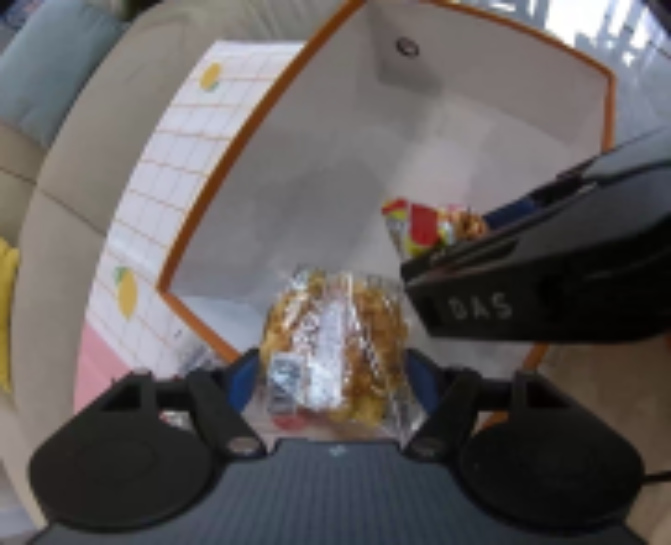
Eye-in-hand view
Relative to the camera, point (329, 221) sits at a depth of 26.9 centimetres.
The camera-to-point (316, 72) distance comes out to 19.1 centimetres.
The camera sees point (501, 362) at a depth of 21.1 centimetres.
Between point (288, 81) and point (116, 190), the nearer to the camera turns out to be point (288, 81).
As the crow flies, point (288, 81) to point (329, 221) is 12.6 centimetres.
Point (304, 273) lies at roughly 15.2 centimetres from the camera.
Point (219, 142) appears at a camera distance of 32.8 centimetres.
